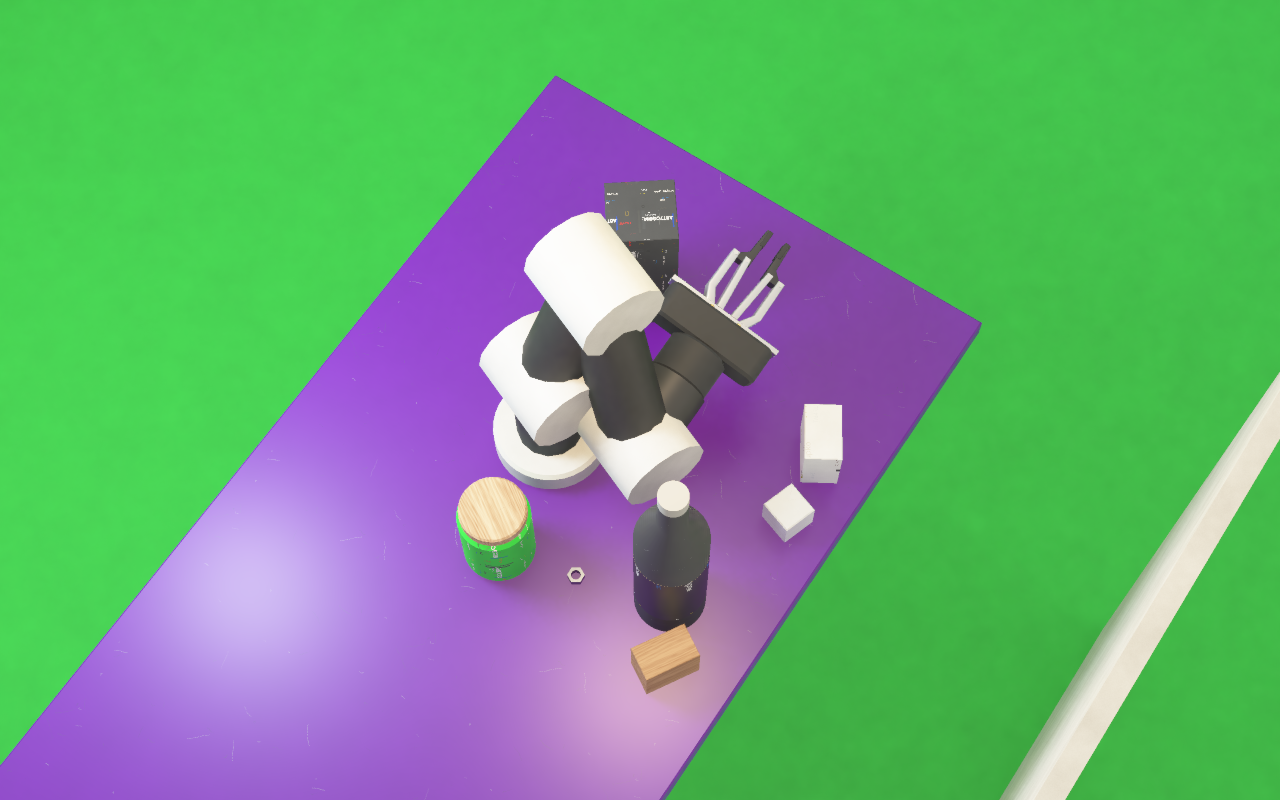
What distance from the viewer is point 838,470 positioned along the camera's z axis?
2.191 meters

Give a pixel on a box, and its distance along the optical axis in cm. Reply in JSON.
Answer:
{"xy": [821, 443], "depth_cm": 217.0}

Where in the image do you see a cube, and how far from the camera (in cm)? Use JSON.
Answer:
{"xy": [788, 512], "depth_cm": 217.2}

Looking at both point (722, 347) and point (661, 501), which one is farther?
point (722, 347)

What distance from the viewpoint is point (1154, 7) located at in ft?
10.624

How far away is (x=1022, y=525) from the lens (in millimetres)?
2897

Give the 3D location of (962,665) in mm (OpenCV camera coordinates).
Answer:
(439, 362, 2817)

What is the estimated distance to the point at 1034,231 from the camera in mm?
3082

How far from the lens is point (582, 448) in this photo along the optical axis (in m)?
2.205

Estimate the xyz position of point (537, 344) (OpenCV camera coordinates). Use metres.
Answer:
(-0.101, -0.054, 2.030)

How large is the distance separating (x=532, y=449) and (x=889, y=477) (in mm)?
868

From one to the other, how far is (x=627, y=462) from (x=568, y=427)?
0.245 feet

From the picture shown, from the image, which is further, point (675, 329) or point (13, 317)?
point (13, 317)

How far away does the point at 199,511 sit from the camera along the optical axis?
290.9cm

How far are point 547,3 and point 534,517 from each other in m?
1.275

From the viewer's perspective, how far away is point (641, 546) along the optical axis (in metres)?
1.988

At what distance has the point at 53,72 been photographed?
3196mm

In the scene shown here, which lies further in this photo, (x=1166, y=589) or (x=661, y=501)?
(x=661, y=501)

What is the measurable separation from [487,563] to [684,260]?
43.7 cm
